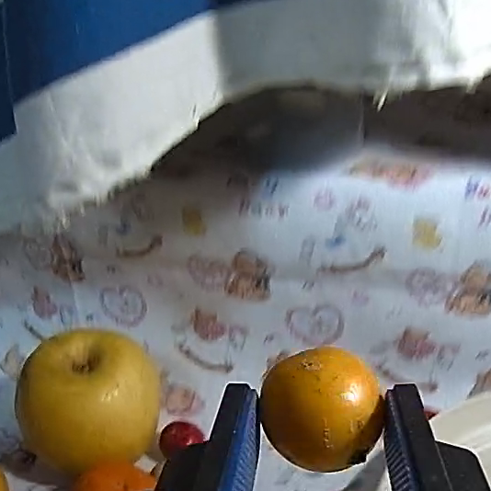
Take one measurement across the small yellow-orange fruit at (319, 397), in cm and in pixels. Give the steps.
True size ≈ 2.8 cm
Edge pixels: (310, 348), (334, 472)
Size in the image = √((334 − 310)² + (472 − 348)²) = 126 px
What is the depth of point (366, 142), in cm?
34.9
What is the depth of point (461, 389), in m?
0.338
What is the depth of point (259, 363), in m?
0.361
